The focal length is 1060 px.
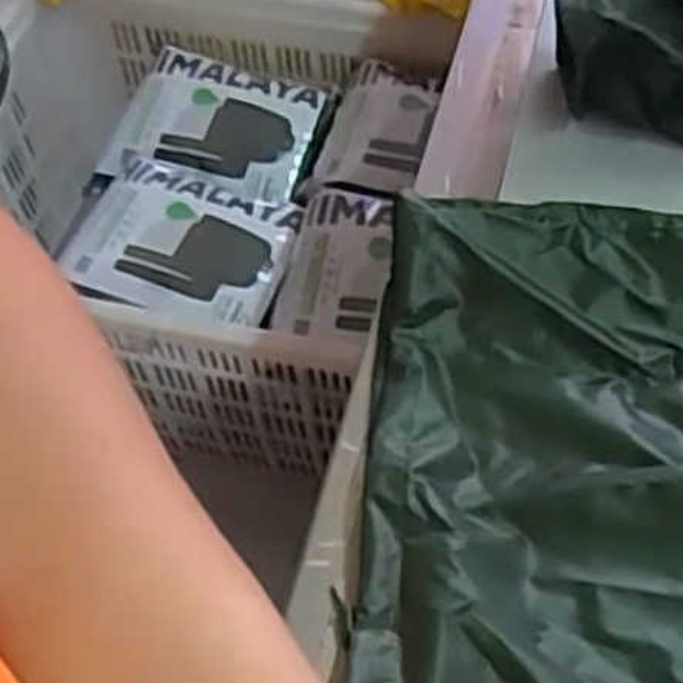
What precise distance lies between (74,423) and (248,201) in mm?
1041

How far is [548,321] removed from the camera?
1.752 feet

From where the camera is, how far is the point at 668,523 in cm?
45.9

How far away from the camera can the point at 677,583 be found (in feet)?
1.471

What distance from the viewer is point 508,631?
1.435ft

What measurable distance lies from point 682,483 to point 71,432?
0.290 metres

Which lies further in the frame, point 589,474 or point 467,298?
point 467,298

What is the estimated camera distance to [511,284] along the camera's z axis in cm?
54.2

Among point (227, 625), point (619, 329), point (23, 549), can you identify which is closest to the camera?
point (227, 625)

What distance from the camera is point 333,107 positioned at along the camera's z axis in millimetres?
1407

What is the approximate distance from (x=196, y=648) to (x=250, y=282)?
1.009m

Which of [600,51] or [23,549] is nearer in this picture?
[23,549]

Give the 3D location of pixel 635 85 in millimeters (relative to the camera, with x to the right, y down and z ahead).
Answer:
(159, -139, 568)

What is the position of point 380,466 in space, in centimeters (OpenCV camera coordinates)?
(1.8, 5.8, 48.5)

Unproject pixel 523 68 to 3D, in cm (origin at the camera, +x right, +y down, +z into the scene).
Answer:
(11.7, -17.5, 68.0)

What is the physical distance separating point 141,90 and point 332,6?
0.920ft

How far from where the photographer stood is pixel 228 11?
4.659ft

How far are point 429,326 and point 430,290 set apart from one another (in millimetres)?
18

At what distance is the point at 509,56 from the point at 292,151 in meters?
0.710

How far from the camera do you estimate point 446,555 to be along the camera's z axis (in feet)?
1.474

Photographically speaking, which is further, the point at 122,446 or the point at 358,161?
the point at 358,161

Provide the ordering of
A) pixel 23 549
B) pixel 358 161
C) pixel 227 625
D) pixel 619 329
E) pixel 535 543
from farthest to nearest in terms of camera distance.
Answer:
pixel 358 161
pixel 619 329
pixel 535 543
pixel 23 549
pixel 227 625

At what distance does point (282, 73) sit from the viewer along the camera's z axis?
1.439 m
